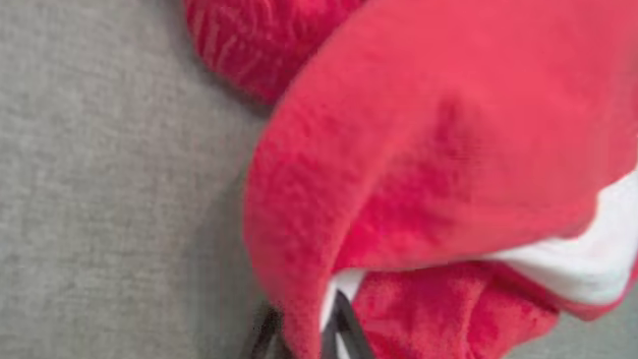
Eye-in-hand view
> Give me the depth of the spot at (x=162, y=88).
0.115m
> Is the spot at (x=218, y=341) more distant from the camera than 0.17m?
no
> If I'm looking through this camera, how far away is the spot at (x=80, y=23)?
0.108m
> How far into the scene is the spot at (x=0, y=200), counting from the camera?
0.088m
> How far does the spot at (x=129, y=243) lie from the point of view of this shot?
0.100m
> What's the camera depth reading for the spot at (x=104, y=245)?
0.097m
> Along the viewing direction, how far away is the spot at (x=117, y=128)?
0.106m
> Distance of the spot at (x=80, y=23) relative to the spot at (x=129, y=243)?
0.047m
